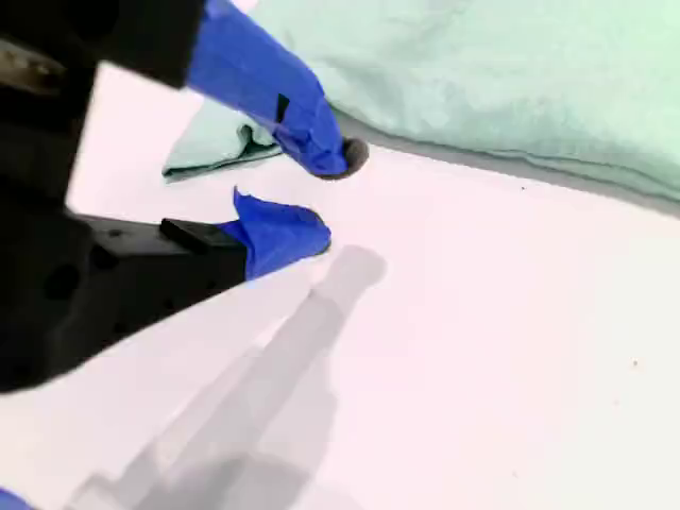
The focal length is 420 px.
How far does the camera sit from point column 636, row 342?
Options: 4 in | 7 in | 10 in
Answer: 4 in
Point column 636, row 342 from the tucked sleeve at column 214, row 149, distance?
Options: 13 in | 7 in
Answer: 7 in
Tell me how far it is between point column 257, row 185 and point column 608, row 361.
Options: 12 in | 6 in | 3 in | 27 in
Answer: 6 in
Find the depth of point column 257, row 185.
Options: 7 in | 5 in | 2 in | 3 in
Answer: 7 in
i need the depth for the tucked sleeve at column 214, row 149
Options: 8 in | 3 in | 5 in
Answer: 8 in
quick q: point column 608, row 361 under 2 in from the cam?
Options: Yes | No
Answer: No
